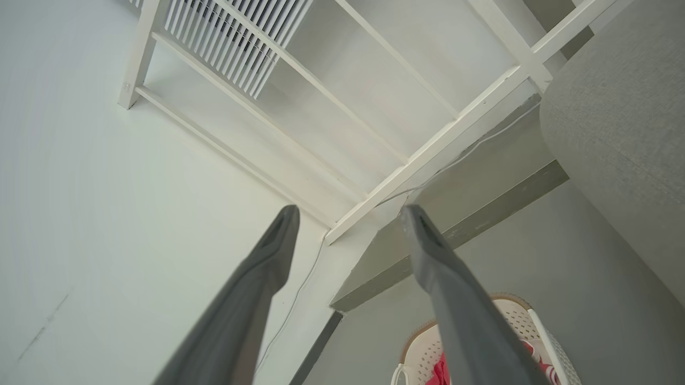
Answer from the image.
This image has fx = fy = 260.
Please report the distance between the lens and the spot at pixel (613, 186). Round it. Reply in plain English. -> 0.26 meters.
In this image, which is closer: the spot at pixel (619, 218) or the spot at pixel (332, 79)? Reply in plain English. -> The spot at pixel (619, 218) is closer to the camera.
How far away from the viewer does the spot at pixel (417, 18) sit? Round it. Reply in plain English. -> I'd estimate 0.83 meters.
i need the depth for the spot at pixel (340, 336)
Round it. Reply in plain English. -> The camera is 1.00 meters from the spot at pixel (340, 336).
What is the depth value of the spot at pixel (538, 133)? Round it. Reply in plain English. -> I'd say 0.71 meters.
